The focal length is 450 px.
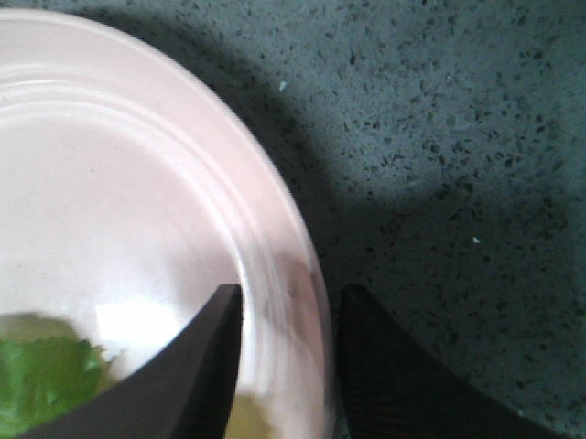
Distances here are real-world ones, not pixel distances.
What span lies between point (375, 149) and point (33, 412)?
132 millimetres

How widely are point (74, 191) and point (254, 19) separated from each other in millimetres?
83

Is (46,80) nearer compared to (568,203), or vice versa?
(568,203)

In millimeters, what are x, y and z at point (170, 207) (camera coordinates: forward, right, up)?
(150, -40, 0)

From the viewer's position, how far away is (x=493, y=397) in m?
0.133

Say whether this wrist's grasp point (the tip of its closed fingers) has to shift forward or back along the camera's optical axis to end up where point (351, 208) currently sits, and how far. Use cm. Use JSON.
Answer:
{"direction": "forward", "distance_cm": 2.0}

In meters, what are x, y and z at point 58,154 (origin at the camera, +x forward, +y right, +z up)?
(0.156, -0.080, 0.018)

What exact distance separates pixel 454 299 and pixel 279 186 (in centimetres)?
6.2

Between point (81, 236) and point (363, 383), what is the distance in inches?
4.39

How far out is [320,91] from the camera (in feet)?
0.461

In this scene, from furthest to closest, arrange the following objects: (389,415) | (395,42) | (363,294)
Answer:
(395,42)
(363,294)
(389,415)

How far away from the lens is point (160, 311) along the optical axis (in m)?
0.152

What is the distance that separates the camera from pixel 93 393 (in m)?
0.146

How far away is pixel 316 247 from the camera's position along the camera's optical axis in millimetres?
142

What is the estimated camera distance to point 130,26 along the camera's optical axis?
15.1 cm

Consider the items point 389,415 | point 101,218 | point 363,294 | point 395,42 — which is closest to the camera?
point 389,415

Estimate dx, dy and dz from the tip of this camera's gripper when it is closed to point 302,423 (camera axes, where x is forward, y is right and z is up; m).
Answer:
(0.009, 0.003, -0.032)

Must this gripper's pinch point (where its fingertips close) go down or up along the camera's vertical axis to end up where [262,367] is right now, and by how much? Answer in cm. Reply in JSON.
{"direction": "down", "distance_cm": 2.0}

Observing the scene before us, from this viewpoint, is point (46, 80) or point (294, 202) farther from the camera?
point (46, 80)

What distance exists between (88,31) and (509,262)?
141mm

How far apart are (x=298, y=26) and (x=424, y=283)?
3.45 inches

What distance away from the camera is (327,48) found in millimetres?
139

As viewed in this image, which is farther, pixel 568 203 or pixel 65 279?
pixel 65 279

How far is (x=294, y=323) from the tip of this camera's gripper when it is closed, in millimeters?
12

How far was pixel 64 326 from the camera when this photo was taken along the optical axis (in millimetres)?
156

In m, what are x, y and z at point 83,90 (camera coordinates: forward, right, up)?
(0.148, -0.067, 0.037)

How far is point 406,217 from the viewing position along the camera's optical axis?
137mm
